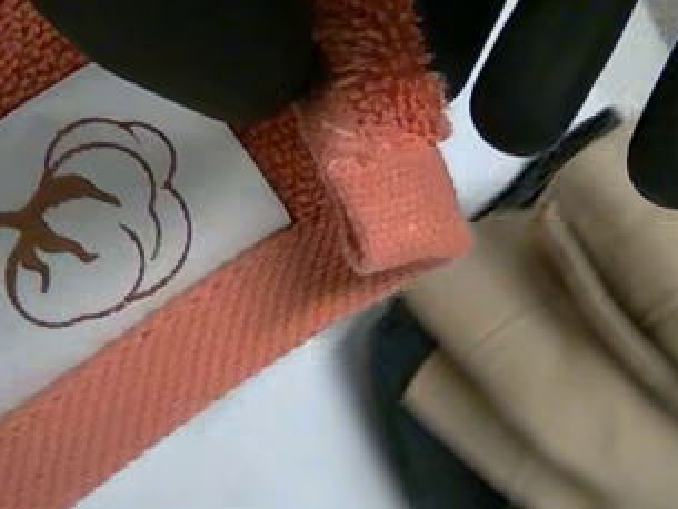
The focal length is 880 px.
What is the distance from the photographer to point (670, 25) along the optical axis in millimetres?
601

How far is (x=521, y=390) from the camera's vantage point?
0.204 meters

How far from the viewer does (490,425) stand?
217 mm

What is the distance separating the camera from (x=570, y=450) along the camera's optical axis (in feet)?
0.640

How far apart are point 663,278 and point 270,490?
0.371ft

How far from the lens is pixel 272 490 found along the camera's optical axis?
232mm

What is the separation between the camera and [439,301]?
221mm

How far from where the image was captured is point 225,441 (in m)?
0.226

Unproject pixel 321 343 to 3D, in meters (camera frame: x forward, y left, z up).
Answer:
(0.259, 0.005, -0.025)

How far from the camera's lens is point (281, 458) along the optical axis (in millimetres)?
237

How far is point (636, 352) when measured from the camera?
19.1cm

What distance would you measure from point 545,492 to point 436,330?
0.046 metres

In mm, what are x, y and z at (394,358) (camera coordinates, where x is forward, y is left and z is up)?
(240, -15, -28)

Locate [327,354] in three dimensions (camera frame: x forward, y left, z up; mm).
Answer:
(260, 3, -29)
